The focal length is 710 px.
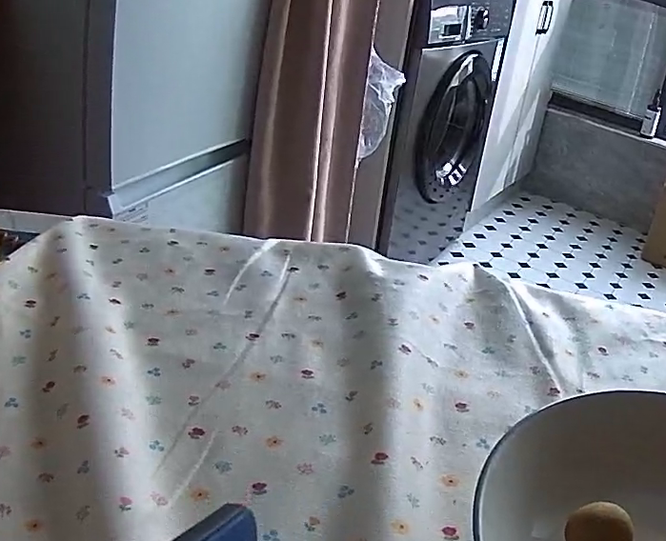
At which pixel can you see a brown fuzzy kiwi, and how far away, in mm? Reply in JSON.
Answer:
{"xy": [599, 529], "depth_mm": 250}

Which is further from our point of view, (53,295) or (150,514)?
(53,295)

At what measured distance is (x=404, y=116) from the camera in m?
1.64

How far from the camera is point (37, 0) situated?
34.74 inches

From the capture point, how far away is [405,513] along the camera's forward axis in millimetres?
277

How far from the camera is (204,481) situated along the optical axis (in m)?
0.29

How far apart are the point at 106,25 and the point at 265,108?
1.230 feet

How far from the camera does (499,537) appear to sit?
23.9 cm

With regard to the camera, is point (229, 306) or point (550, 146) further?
point (550, 146)

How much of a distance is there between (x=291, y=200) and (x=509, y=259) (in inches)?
45.17

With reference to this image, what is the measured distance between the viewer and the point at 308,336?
40.3cm

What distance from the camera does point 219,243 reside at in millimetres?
492

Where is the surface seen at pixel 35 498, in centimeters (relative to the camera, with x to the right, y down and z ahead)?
(-13.0, 9.2, 27.2)

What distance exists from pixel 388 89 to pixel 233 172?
0.45m

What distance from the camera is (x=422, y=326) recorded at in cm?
40.8

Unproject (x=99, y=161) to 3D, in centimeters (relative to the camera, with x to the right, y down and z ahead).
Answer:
(-32.3, -15.2, 93.1)

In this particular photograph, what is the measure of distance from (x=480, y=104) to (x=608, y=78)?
0.98 m

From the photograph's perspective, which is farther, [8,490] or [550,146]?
[550,146]
